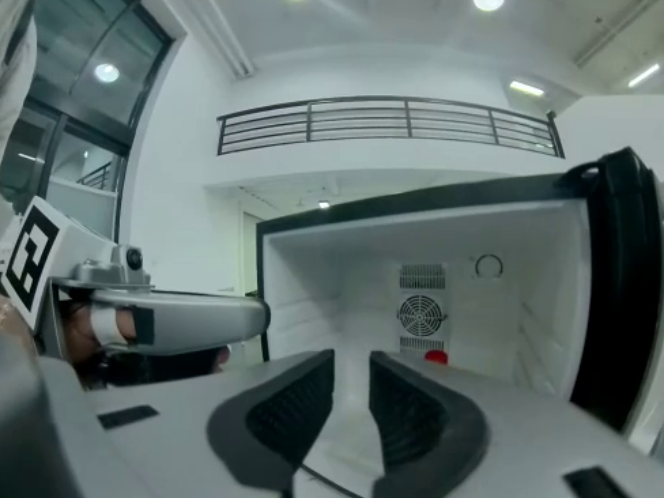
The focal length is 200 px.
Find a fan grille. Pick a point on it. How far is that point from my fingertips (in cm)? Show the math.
Where the fingertips would meet: at (338, 347), depth ≈ 10.7 cm
Fan grille: at (422, 317), depth ≈ 35.9 cm
Forward = object depth - fingertip depth = 35.9 - 10.7 = 25.2 cm
Right of the fingertips ≈ 13.9 cm
Down from the fingertips ≈ 7.0 cm
Total distance = sqrt(forward^2 + right^2 + down^2) = sqrt(25.2^2 + 13.9^2 + 7.0^2) = 29.6 cm
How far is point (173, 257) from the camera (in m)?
2.148
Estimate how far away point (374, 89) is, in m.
2.862
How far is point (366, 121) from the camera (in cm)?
283.1
